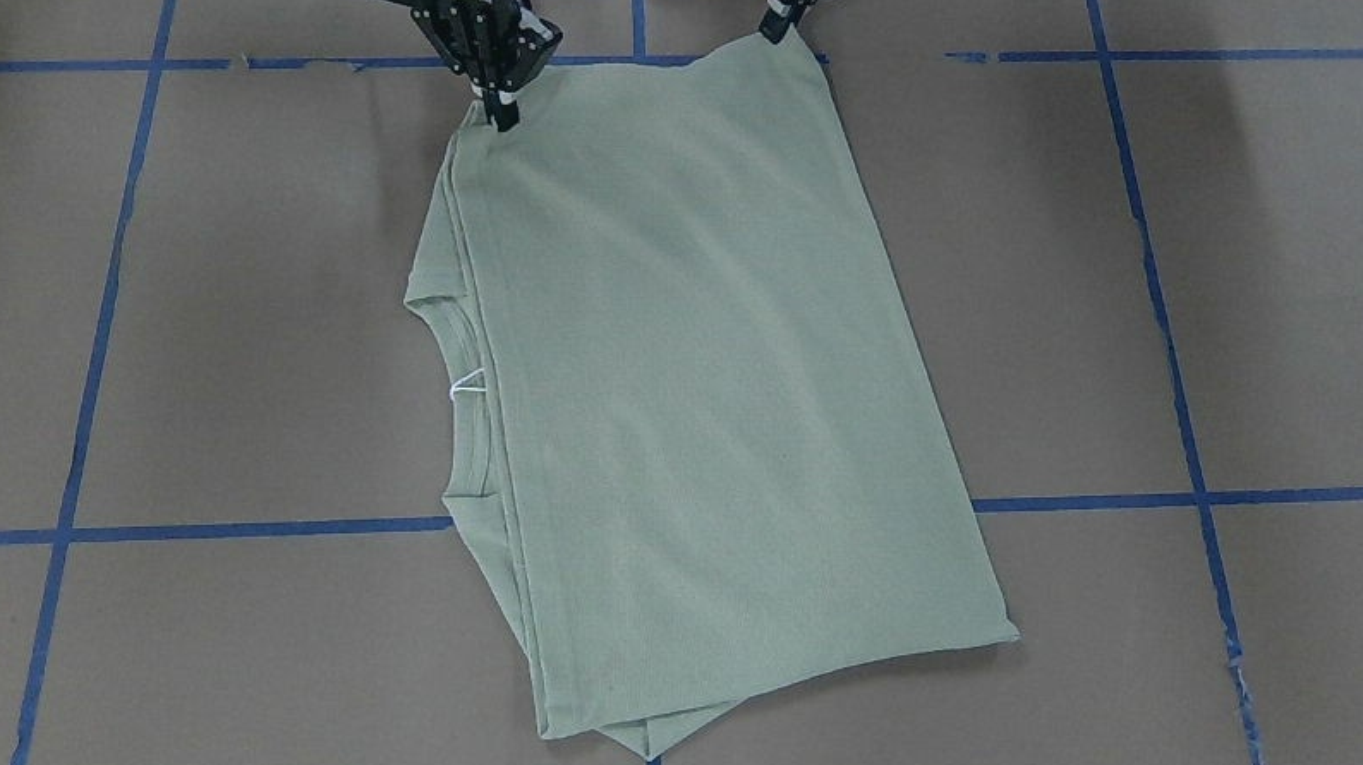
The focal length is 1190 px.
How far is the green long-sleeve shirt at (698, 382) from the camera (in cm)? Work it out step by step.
Physical size: about 33.1 cm
Endpoints: (486, 451), (910, 313)
Apparent size = sqrt((910 - 486)^2 + (451 - 313)^2) = 446 px
Depth = focal length * physical size / apparent size = 1190 * 33.1 / 446 = 88.3 cm
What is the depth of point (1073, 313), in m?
0.917
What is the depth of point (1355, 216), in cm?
96.8
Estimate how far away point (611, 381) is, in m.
0.873
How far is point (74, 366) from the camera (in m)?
0.861
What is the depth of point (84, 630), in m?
0.783
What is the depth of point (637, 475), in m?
0.836
